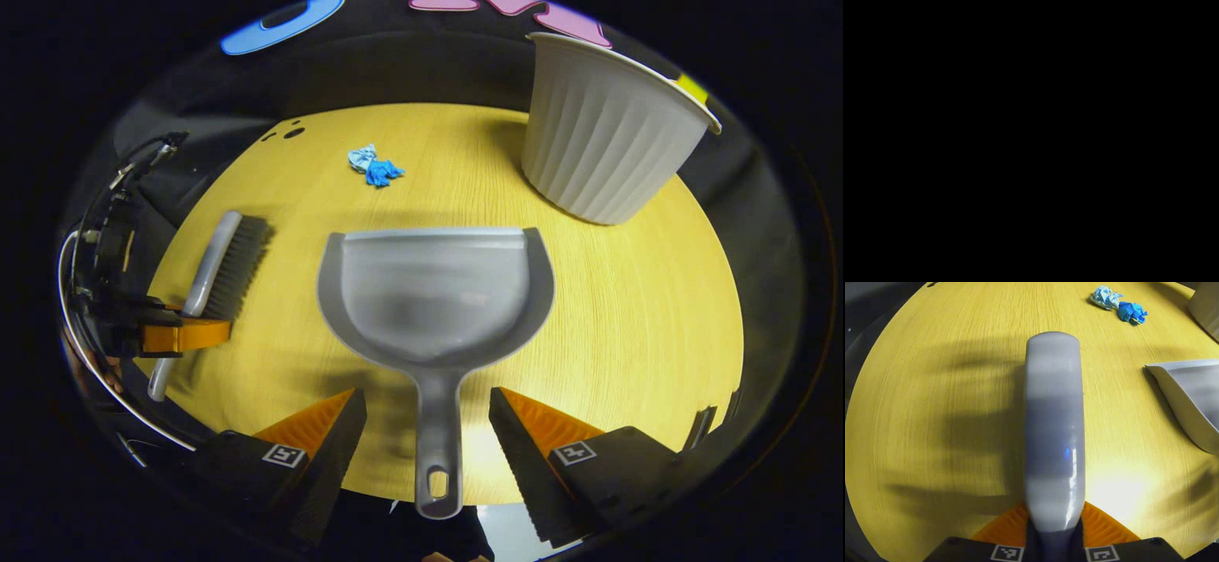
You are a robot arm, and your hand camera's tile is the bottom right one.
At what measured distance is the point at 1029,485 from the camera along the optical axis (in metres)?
0.109

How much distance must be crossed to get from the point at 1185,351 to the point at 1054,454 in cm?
29.0

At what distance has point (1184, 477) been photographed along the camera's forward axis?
158mm

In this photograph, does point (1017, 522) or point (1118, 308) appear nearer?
point (1017, 522)

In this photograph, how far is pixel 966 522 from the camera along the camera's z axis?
6.34 inches

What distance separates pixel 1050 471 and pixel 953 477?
118mm

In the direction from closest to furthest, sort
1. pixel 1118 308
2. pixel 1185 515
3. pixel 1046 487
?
pixel 1046 487, pixel 1185 515, pixel 1118 308

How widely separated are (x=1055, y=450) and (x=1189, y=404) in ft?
0.544

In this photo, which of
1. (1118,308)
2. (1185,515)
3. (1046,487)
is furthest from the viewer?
(1118,308)

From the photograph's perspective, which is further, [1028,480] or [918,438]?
[918,438]

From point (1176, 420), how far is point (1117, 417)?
3.37 inches

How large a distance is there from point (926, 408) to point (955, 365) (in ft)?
0.222

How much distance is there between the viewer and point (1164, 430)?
0.570 feet

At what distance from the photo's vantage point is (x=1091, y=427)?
0.588ft

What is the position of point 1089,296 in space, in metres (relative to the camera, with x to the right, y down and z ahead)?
(0.087, -0.236, 0.228)

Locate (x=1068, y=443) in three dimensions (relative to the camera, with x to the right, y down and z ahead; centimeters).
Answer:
(2.2, 1.5, 11.0)

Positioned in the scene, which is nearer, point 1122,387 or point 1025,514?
point 1025,514

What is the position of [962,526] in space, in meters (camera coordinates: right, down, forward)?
(-0.079, 0.126, 0.160)

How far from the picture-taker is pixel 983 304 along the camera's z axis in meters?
0.227

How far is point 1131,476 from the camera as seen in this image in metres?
0.165

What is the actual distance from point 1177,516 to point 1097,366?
23.7 centimetres

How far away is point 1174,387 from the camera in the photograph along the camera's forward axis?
0.160 metres

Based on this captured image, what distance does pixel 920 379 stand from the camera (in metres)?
0.201
